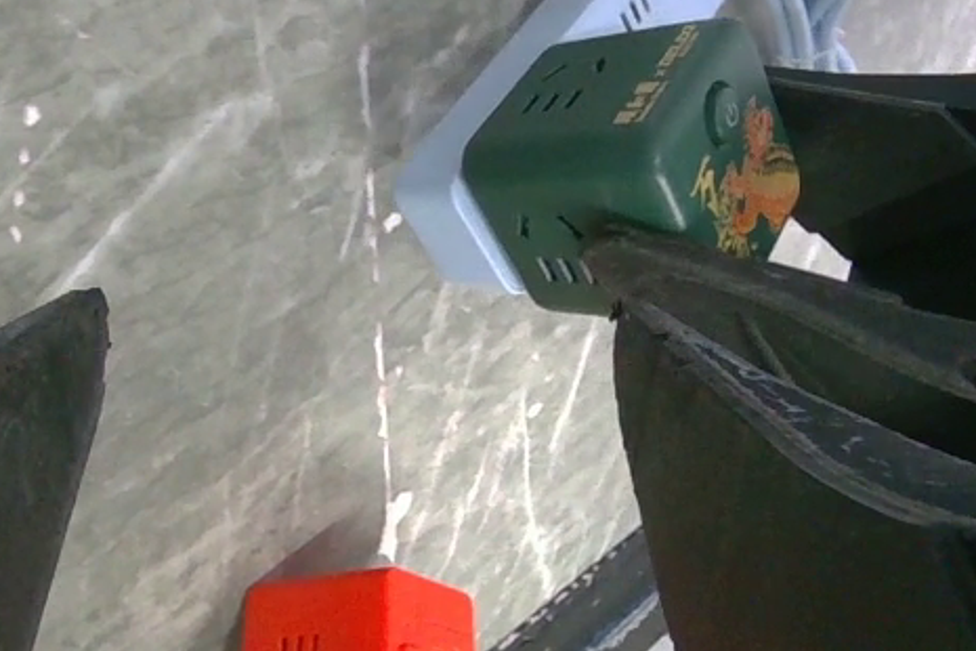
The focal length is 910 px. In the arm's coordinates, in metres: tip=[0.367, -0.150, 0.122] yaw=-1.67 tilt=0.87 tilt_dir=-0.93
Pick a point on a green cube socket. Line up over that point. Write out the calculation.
Green cube socket: at (634, 137)
Where the gripper would land: (81, 162)
Gap right in the image ~ 0.075 m
Gap up in the image ~ 0.016 m
Image right, in the arm's axes = (cos(yaw), sin(yaw)) = (cos(-1.67), sin(-1.67)) = (-0.099, -0.995)
Image up, in the arm's axes = (-sin(yaw), cos(yaw)) = (0.995, -0.099)
Move = gap right * image right + gap up * image up = 0.075 * (-0.099, -0.995) + 0.016 * (0.995, -0.099) = (0.008, -0.076) m
New position = tip + move = (0.367, -0.150) + (0.008, -0.076) = (0.375, -0.226) m
Length of the move = sqrt(0.008**2 + (-0.076)**2) = 0.076 m
Lined up already (within 0.02 m)? 0.076 >= 0.02, so no
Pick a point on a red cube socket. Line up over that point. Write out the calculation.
Red cube socket: at (355, 637)
Where the gripper would land: (81, 162)
Gap right in the image ~ 0.054 m
Gap up in the image ~ -0.158 m
Image right, in the arm's axes = (cos(yaw), sin(yaw)) = (cos(-1.67), sin(-1.67)) = (-0.099, -0.995)
Image up, in the arm's axes = (-sin(yaw), cos(yaw)) = (0.995, -0.099)
Move = gap right * image right + gap up * image up = 0.054 * (-0.099, -0.995) + (-0.158) * (0.995, -0.099) = (-0.163, -0.038) m
New position = tip + move = (0.367, -0.150) + (-0.163, -0.038) = (0.204, -0.188) m
Length of the move = sqrt((-0.163)**2 + (-0.038)**2) = 0.167 m
Lined up already (within 0.02 m)? 0.167 >= 0.02, so no
